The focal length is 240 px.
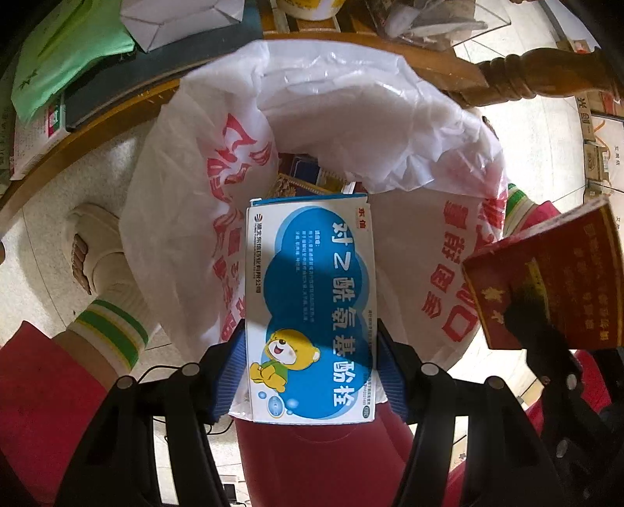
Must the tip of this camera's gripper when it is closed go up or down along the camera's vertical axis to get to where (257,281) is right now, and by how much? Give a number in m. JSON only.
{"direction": "up", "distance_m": 0.026}

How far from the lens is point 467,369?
1.915ft

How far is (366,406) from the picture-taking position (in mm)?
95

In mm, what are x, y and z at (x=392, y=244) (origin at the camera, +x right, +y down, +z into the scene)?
(98, -21, 275)

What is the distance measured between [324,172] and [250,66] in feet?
0.669

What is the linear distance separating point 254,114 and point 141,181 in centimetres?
7.0

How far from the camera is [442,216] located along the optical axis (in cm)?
19.2

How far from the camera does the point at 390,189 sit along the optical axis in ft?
0.775

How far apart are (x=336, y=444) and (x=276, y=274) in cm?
26.5

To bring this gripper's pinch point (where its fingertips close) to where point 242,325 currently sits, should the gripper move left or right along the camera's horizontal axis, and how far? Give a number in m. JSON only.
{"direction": "left", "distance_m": 0.032}

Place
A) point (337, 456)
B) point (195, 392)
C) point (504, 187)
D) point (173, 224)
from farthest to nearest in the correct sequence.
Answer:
point (337, 456)
point (504, 187)
point (173, 224)
point (195, 392)

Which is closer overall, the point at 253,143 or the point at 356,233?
the point at 356,233

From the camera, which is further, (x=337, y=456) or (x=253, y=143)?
(x=337, y=456)

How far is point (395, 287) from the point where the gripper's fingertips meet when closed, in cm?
17.2

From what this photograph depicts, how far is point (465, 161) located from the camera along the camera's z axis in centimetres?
14.6

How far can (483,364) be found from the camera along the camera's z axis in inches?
24.23

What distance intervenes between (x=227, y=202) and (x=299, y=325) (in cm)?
9.8

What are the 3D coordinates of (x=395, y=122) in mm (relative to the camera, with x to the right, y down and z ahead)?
(52, -86, 123)

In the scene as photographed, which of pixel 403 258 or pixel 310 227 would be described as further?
pixel 403 258

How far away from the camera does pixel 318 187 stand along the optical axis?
0.283 meters

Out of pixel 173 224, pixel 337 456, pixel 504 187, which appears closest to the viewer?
pixel 173 224

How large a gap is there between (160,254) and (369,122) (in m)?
0.142

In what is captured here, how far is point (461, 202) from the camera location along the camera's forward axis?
0.168 m

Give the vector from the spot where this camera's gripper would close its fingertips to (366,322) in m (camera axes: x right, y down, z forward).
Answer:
(0.025, -0.008, -0.029)

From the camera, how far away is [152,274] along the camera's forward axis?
0.089 m

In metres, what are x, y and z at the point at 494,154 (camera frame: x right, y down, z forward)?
(0.136, -0.080, 0.124)

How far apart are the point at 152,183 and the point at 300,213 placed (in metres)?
0.068
